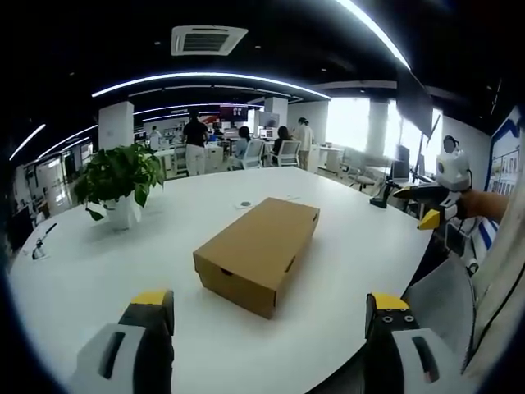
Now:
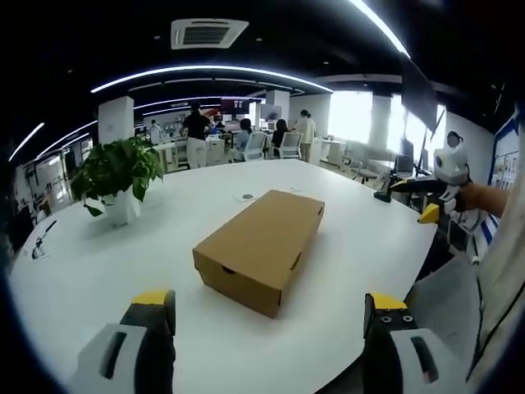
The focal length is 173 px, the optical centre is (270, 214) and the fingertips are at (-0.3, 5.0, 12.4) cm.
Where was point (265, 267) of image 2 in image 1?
[261, 270]
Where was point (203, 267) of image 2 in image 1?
[202, 269]
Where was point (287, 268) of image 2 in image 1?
[281, 270]
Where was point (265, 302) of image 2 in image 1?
[261, 303]
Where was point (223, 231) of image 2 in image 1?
[222, 236]
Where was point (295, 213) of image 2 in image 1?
[291, 220]
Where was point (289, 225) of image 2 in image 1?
[285, 231]
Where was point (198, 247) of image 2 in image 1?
[198, 250]
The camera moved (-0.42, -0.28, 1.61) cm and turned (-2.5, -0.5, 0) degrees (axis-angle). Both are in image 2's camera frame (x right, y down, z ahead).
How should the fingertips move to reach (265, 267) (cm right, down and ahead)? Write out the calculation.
Match in image 1: (261, 270)
Lens distortion: small
Corrected for the turn = (261, 270) rotated by (2.5, 0.5, 0) degrees = (263, 262)
Shift in y = 262 − 267 = -5 px, too small to triangulate
Estimated depth ≈ 23.4 cm
Right of the camera ≈ -0.7 cm
Down from the camera ≈ 7.4 cm
From the fingertips = (right, down, depth) − fingertips = (-0.7, 7.4, 23.4) − (-0.3, 5.0, 12.4) = (-0.4, 2.4, 11.0) cm
Would closing now pinch that exact spot? no
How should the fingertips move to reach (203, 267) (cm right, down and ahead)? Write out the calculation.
Match in image 1: (202, 269)
Lens distortion: small
Corrected for the turn = (202, 269) rotated by (2.5, 0.5, 0) degrees = (205, 261)
Shift in y = 261 − 267 = -6 px, too small to triangulate
Estimated depth ≈ 26.1 cm
Right of the camera ≈ -11.2 cm
Down from the camera ≈ 8.7 cm
From the fingertips = (right, down, depth) − fingertips = (-11.2, 8.7, 26.1) − (-0.3, 5.0, 12.4) = (-10.9, 3.7, 13.7) cm
Would closing now pinch that exact spot? no
